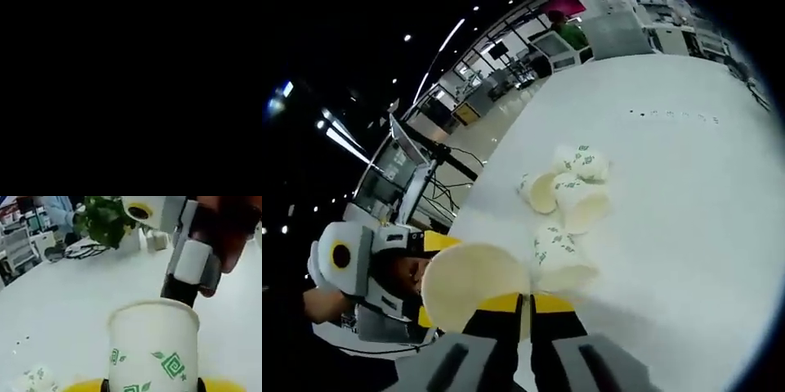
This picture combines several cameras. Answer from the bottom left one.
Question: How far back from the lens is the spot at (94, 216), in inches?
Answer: It's roughly 28.0 inches from the lens.

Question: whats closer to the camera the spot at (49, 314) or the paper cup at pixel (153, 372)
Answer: The paper cup at pixel (153, 372), by the look of it.

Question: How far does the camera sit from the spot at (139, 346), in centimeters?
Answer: The spot at (139, 346) sits about 9.8 centimeters away.

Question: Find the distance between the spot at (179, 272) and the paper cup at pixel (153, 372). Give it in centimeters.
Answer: I'd say 8.2 centimeters.

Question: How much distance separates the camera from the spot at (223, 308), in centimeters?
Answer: About 39.1 centimeters from the camera.

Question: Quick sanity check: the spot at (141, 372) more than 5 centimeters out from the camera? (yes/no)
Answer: Yes

